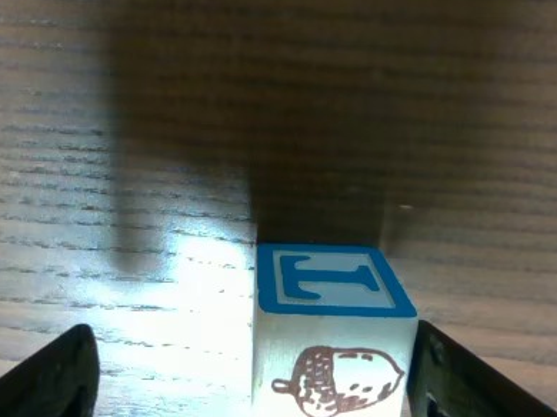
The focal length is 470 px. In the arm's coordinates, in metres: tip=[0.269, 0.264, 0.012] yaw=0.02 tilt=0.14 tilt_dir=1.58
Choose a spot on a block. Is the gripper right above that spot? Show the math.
Block: at (334, 310)
Going straight down, the gripper lands at: (241, 364)
Error right in the picture ≈ 0.017 m
Error up in the picture ≈ 0.015 m
Picture right, in the arm's axes = (cos(yaw), sin(yaw)) = (cos(0.02), sin(0.02)) = (1.000, 0.020)
Picture up, in the arm's axes = (-sin(yaw), cos(yaw)) = (-0.020, 1.000)
Move = error right × picture right + error up × picture up = 0.017 × (1.000, 0.020) + 0.015 × (-0.020, 1.000) = (0.017, 0.015) m
New position = tip + move = (0.269, 0.264) + (0.017, 0.015) = (0.286, 0.279) m
Distance to move = √(0.017² + 0.015²) = 0.023 m
Lined up (within 0.02 m)? 0.023 ≥ 0.02, so no
